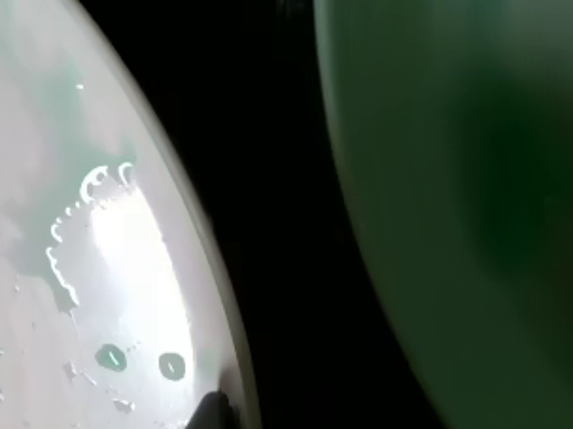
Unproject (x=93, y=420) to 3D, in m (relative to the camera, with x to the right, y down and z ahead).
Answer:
(-0.034, 0.036, 0.105)

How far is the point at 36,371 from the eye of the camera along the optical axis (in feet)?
0.346

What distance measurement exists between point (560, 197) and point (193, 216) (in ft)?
0.167

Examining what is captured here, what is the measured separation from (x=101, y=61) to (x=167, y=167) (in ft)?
0.061

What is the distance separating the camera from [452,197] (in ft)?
0.283

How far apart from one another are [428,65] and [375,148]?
0.042 feet

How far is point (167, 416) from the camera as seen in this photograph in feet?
0.334

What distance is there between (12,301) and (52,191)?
0.072 ft

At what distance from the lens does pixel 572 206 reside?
0.273 ft

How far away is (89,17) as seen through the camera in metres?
0.089

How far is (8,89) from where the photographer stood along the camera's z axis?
0.305 feet

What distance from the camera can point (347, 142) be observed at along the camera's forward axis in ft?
0.286

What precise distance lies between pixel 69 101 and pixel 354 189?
4.5 centimetres

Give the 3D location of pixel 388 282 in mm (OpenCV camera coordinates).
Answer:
(15, 10, 90)

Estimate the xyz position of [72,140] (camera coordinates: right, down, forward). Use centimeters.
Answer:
(-3.4, -1.2, 9.4)

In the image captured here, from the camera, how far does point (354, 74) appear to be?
0.278 feet

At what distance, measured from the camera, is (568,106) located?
0.080m
